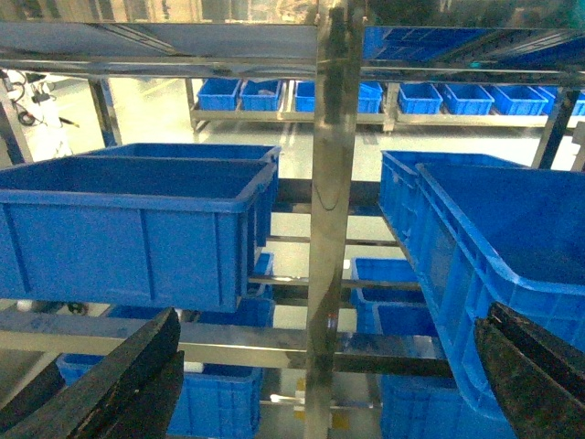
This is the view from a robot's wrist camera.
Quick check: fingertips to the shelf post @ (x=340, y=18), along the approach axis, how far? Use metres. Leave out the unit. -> 0.258
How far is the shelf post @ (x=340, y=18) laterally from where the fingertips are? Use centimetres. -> right: 2.4
